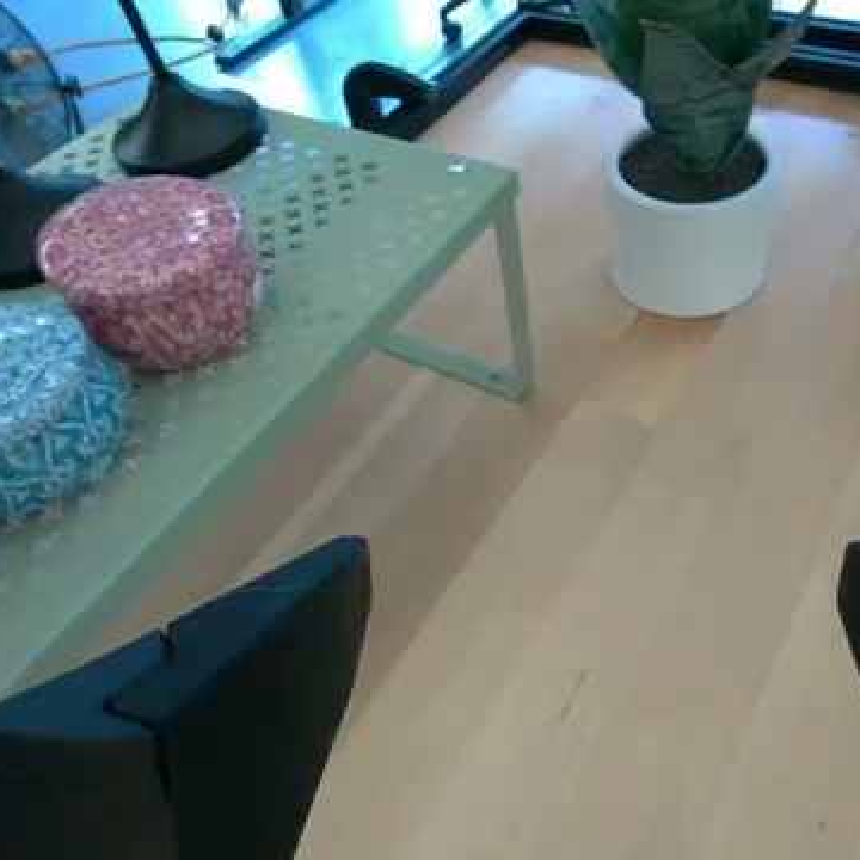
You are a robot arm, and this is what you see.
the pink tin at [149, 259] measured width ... 58 mm
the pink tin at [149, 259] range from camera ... 233 mm
